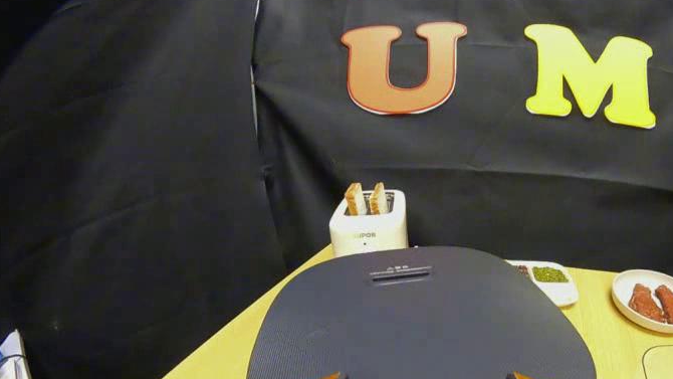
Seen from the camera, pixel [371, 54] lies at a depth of 75 centimeters.
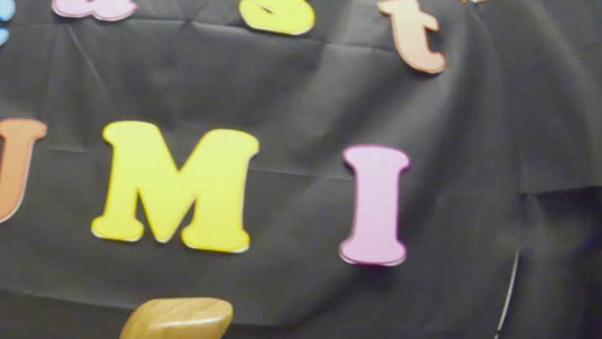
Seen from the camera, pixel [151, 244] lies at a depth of 72 centimeters.
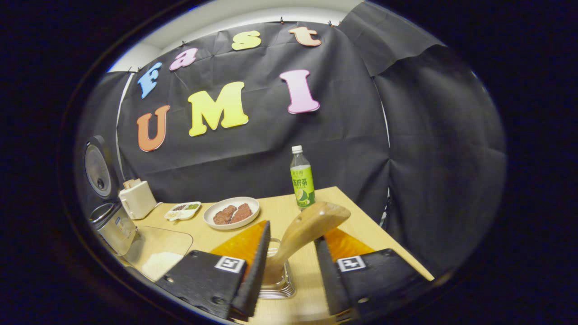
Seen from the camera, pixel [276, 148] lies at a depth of 73 centimeters.
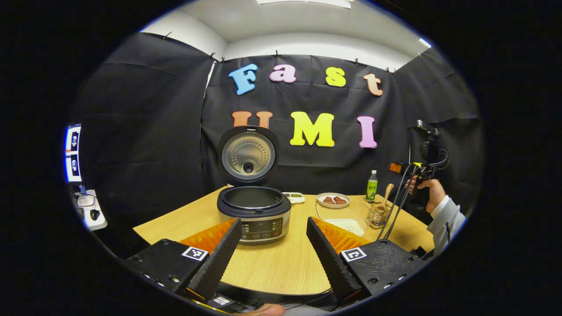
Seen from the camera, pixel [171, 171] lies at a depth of 76 centimeters.
